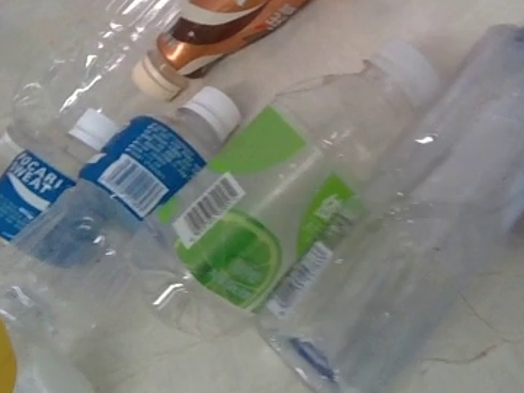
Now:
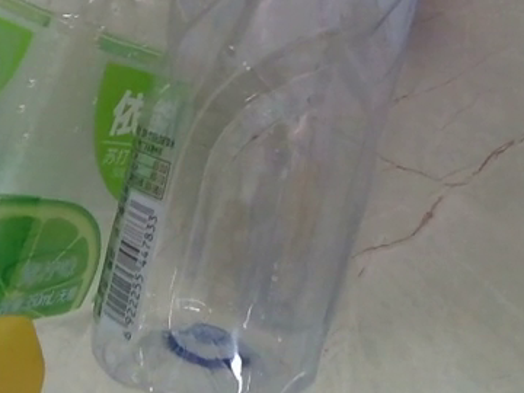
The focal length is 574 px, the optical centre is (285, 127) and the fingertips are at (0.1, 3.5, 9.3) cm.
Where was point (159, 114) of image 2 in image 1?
[350, 209]
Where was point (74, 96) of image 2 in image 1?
[308, 183]
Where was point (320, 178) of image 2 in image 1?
[421, 288]
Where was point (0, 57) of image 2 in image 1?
[283, 147]
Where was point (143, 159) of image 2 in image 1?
[332, 227]
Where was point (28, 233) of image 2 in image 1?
[249, 243]
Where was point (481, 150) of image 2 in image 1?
out of view
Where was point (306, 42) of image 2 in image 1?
[444, 207]
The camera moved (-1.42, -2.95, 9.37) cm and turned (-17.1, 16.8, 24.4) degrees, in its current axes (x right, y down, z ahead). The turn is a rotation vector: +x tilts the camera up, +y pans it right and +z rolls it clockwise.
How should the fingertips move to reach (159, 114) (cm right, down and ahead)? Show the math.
Match in image 1: (350, 209)
Lens distortion: small
Without the rotation = (350, 209) rotated by (17.1, -16.8, -24.4) degrees = (176, 42)
Parallax in y = 42 - 114 = -72 px
Pixels from centre = 42 - 127 = -85 px
Depth = (focal length * move down - pixels from centre * move ahead) / parallax = (574 * (-2.95) - (-85) * 9.37) / (-72) = (-1693.3 - (-796.45)) / (-72) = -896.85 / (-72) = 12.5 cm
Right of the camera = (x - centre x) * depth / focal length = (159 - 285) * 12.5 / 574 = -2.7 cm
Down from the camera = (y - centre y) * depth / focal length = (114 - 127) * 12.5 / 574 = -0.3 cm
From the fingertips = (right, down, depth) - fingertips = (-2.7, -0.3, 12.5) - (0.1, 3.5, 9.3) = (-2.8, -3.8, 3.2) cm
Would closing now pinch that exact spot? no
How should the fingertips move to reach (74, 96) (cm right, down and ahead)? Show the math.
Match in image 1: (308, 183)
Lens distortion: small
Without the rotation = (308, 183) rotated by (17.1, -16.8, -24.4) degrees = (124, 35)
Parallax in y = 35 - 96 = -61 px
Pixels from centre = 35 - 127 = -92 px
Depth = (focal length * move down - pixels from centre * move ahead) / parallax = (574 * (-2.95) - (-92) * 9.37) / (-61) = (-1693.3 - (-862.04)) / (-61) = -831.26 / (-61) = 13.6 cm
Right of the camera = (x - centre x) * depth / focal length = (74 - 285) * 13.6 / 574 = -5.0 cm
Down from the camera = (y - centre y) * depth / focal length = (96 - 127) * 13.6 / 574 = -0.7 cm
From the fingertips = (right, down, depth) - fingertips = (-5.0, -0.7, 13.6) - (0.1, 3.5, 9.3) = (-5.1, -4.2, 4.3) cm
Would closing now pinch that exact spot? no
